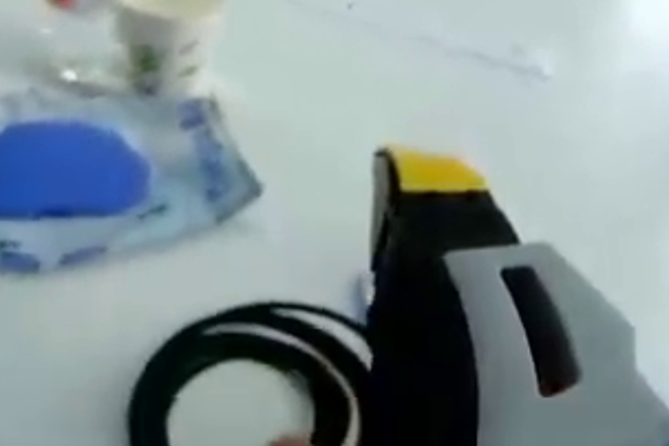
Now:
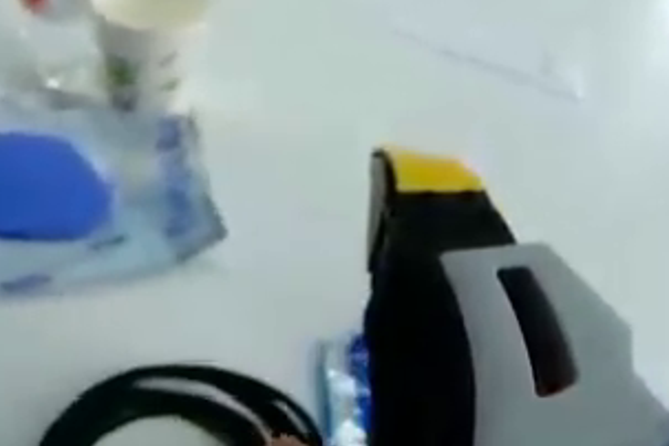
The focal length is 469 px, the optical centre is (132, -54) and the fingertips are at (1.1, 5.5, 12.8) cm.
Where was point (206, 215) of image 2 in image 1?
[242, 177]
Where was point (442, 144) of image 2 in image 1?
[439, 139]
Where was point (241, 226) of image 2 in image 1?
[273, 186]
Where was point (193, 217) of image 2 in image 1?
[229, 182]
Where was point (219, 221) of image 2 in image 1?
[255, 181]
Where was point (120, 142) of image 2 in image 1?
[149, 122]
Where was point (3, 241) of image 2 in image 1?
[50, 220]
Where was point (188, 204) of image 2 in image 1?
[223, 171]
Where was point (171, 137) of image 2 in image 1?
[193, 117]
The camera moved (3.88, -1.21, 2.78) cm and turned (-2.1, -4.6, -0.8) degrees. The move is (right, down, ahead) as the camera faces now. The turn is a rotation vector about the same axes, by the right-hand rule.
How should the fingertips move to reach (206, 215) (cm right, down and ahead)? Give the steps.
Same point in image 1: (242, 177)
Lens distortion: noticeable, but triangulation still works here
Without the rotation = (242, 177) rotated by (2.1, 4.6, 0.8) degrees = (277, 163)
Disparity in x = 277 - 206 = 71 px
Pixels from centre = 277 - 132 = 145 px
Depth = (focal length * move right - pixels from centre * move ahead) / disparity = (469 * 3.88 - 145 * 2.78) / 71 = (1819.72 - 403.1) / 71 = 1416.62 / 71 = 20.0 cm
Right of the camera ≈ 3.6 cm
Down from the camera ≈ 13.1 cm
From the fingertips = (right, down, depth) - fingertips = (3.6, 13.1, 20.0) - (1.1, 5.5, 12.8) = (2.5, 7.6, 7.2) cm
Between the fingers? no
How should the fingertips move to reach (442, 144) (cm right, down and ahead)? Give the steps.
Same point in image 1: (439, 139)
Lens distortion: too large to triangulate
Depth ≈ 24.4 cm
Right of the camera ≈ 20.8 cm
Down from the camera ≈ 13.3 cm
From the fingertips = (right, down, depth) - fingertips = (20.8, 13.3, 24.4) - (1.1, 5.5, 12.8) = (19.7, 7.8, 11.6) cm
Between the fingers? no
